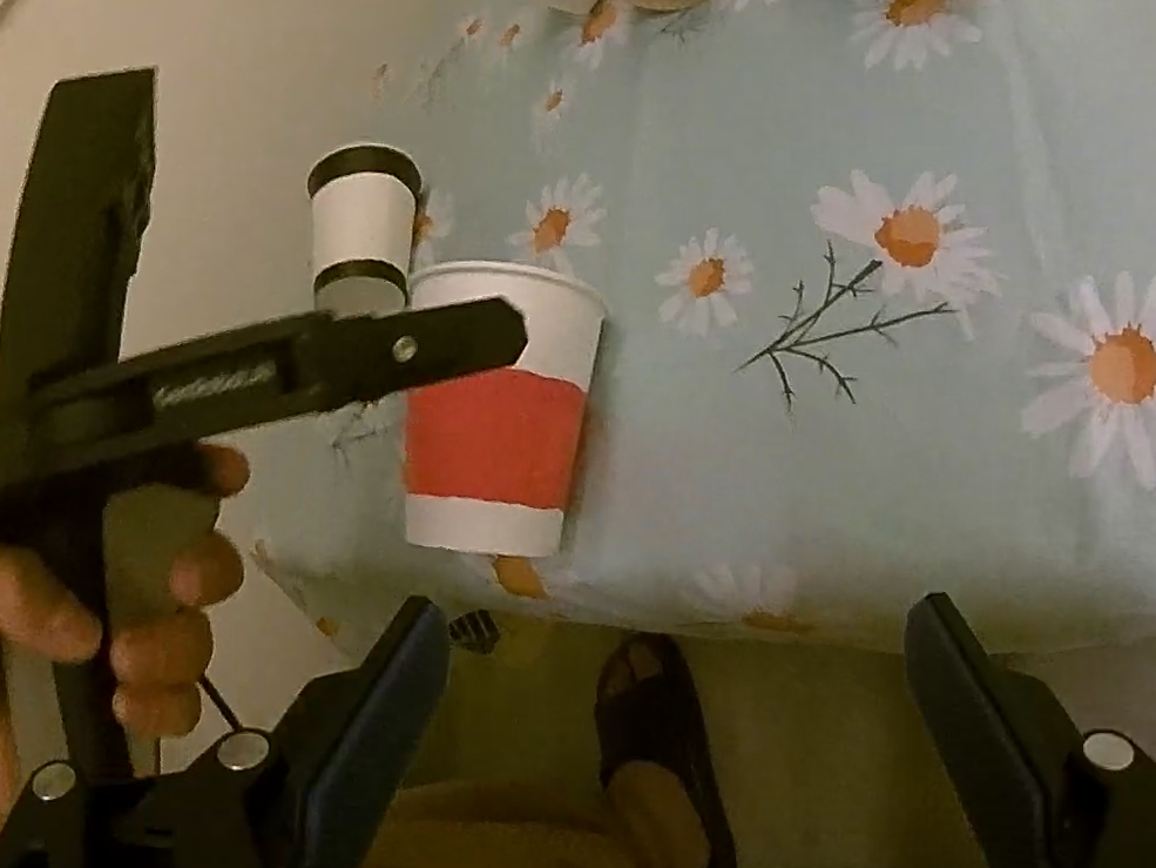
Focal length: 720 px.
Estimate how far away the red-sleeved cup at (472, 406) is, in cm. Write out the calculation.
Actual size: about 5.9 cm
Edge pixels: (407, 403), (583, 413)
Size in the image = sqrt((583 - 407)^2 + (413 - 403)^2) = 176 px
Distance from the camera = focal length * actual size / size in the image = 720 * 5.9 / 176 = 24.1 cm
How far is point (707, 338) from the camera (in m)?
0.240
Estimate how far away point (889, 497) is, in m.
0.184
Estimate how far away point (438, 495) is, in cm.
22.0
